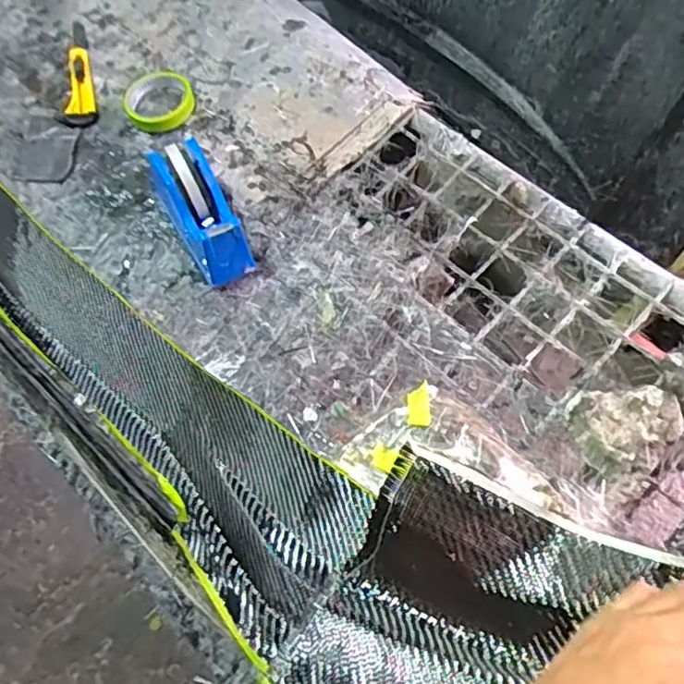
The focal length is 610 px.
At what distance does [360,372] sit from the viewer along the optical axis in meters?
0.664

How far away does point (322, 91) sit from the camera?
809mm

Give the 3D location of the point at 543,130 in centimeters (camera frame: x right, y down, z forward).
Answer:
(47.7, -49.8, 143.8)

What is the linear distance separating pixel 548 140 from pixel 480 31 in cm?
29.7

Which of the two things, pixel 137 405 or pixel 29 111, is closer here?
pixel 137 405

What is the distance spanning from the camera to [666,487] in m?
0.564

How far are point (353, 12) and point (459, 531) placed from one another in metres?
1.558

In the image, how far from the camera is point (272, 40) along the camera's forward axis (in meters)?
0.853

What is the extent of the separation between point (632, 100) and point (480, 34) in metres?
0.387

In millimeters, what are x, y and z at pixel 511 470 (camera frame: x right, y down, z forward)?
(138, 104, 496)

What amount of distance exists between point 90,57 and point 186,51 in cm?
13.3

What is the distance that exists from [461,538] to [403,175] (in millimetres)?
489

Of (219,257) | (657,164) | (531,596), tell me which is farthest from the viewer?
(657,164)

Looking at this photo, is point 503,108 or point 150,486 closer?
point 150,486

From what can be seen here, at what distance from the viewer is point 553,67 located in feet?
4.426

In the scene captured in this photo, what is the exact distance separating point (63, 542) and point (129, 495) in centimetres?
102.0

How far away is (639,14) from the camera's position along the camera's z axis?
1189 mm

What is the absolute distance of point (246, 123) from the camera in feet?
2.635

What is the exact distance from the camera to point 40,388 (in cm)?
58.7

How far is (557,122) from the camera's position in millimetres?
1407

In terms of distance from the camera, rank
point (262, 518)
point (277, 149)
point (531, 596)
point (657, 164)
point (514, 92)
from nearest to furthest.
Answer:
point (531, 596) → point (262, 518) → point (277, 149) → point (657, 164) → point (514, 92)

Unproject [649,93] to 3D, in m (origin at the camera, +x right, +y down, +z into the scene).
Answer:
(0.626, -0.505, 1.241)

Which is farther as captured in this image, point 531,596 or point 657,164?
point 657,164
